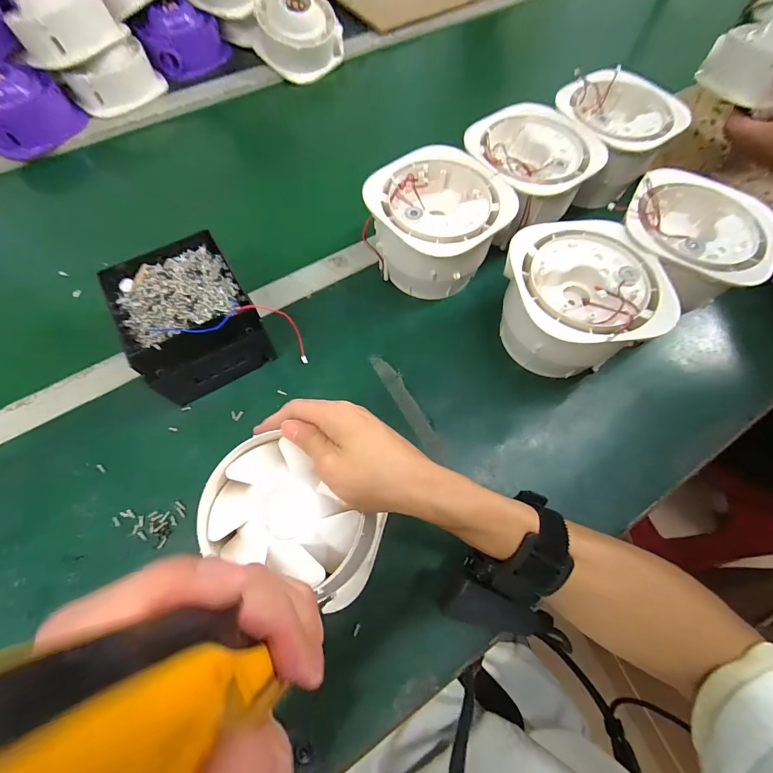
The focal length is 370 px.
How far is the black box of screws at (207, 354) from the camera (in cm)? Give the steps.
Edges: (151, 250), (214, 391)
Actual size ≈ 16.2 cm
Size in the image = √((214 - 151)² + (391 - 250)²) = 154 px
Depth = focal length × actual size / size in the image = 370 × 16.2 / 154 = 38.9 cm
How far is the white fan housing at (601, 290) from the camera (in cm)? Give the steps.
Edges: (502, 302), (680, 302)
Actual size ≈ 18.4 cm
Size in the image = 680 - 502 = 178 px
Depth = focal length × actual size / size in the image = 370 × 18.4 / 178 = 38.2 cm
